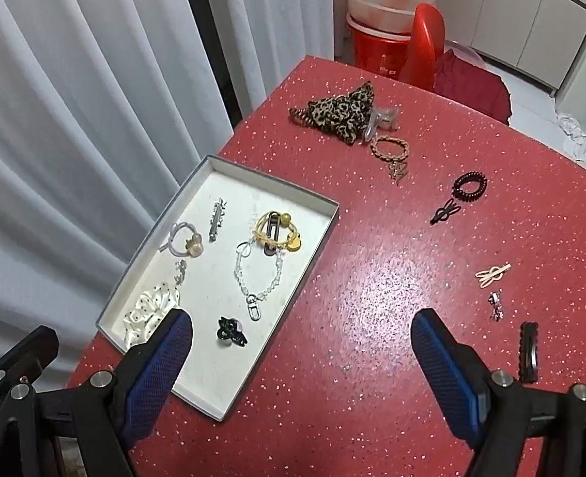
Where along the depth axis is the grey tray at x=309, y=262, counting from the camera? A rough figure will do. Say it as you would aloud.
Thirty-six centimetres
Tell which is farther away: the surface at x=415, y=474 or the surface at x=527, y=398.
The surface at x=415, y=474
What's the depth to the surface at x=249, y=205? A rough figure will do. Say it as you would aloud.
Forty-three centimetres
From where this photo was taken, how far away is the surface at x=376, y=77? A rough figure will do. Say it as you would aloud.
Fifty-four centimetres
